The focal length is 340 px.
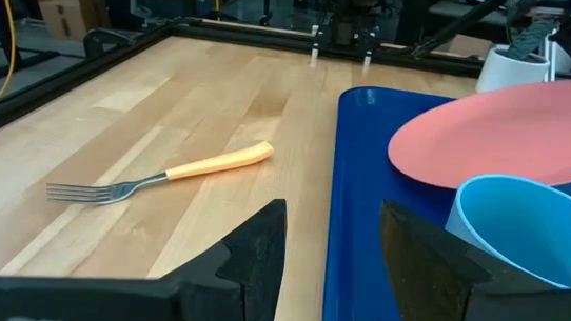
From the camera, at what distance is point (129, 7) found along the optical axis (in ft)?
10.00

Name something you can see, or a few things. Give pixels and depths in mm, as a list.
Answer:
- plate (518, 136): 340 mm
- cup (531, 225): 193 mm
- fork (161, 178): 323 mm

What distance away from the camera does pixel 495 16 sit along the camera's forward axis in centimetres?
90.1

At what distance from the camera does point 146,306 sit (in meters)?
0.04

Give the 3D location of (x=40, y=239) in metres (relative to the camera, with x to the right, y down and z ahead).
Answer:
(-0.182, 0.059, 0.261)

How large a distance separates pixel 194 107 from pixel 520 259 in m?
0.39

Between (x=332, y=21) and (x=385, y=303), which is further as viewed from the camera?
(x=332, y=21)

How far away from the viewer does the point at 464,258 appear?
0.07 meters

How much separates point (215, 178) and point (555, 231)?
0.27 metres

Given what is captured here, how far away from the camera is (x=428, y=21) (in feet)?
3.36

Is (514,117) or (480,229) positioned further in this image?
(514,117)

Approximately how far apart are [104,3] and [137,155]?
3536 mm

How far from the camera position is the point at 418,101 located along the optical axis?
1.640ft

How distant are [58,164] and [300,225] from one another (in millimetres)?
240

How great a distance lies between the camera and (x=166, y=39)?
2.288 feet

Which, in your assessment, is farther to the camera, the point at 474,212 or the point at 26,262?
the point at 26,262

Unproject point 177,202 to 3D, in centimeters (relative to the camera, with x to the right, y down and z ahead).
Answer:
(-9.5, 3.7, 30.7)

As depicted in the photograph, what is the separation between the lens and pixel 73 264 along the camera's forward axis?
0.24m
